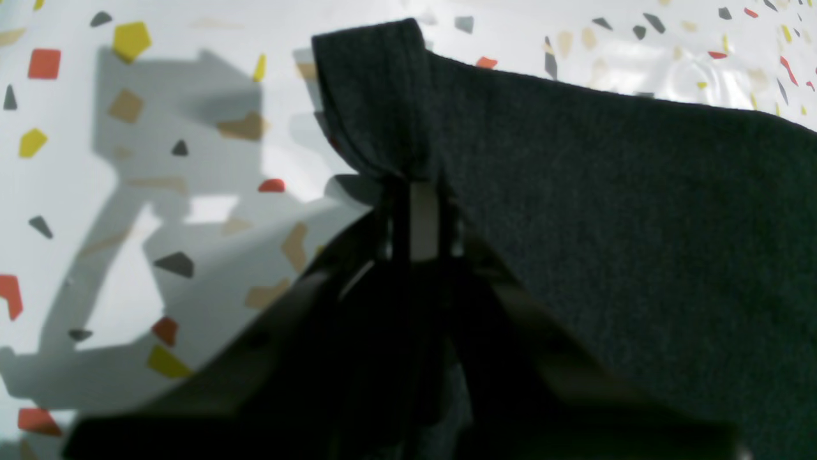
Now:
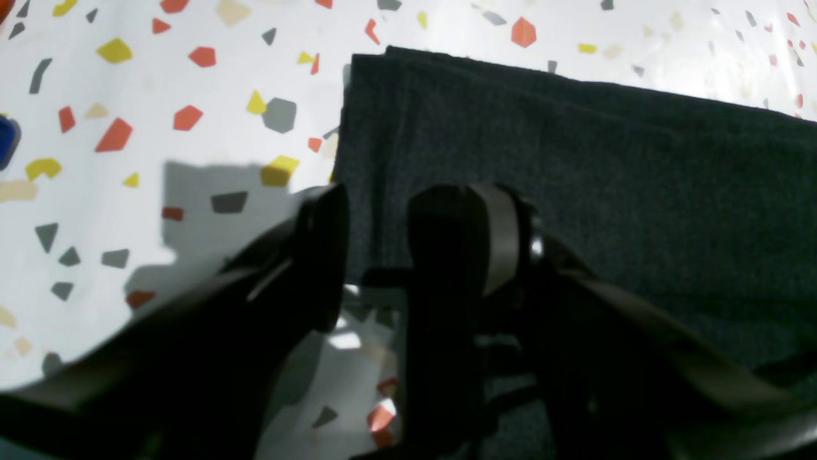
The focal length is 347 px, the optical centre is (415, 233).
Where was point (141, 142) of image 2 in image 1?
out of view
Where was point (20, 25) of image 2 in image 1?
out of view
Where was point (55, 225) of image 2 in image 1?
out of view
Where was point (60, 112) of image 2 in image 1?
out of view
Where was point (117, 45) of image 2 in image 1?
out of view
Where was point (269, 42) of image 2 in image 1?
out of view
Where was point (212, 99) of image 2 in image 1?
out of view
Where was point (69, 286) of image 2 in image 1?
out of view
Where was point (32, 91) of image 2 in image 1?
out of view
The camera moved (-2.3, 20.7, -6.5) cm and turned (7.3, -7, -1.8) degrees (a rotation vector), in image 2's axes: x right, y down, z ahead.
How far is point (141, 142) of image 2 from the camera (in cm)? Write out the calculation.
Same point in image 1: out of view, so can't triangulate
Depth by eye ≈ 12.7 cm
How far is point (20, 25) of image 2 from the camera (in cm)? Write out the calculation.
Same point in image 1: out of view, so can't triangulate
Depth by eye ≈ 12.9 cm
